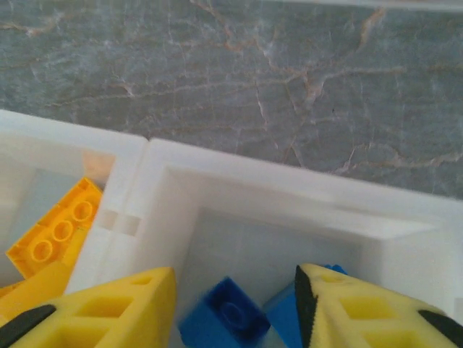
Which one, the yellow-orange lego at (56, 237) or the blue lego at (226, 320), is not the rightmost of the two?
The yellow-orange lego.

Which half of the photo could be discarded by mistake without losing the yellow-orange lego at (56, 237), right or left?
Right.

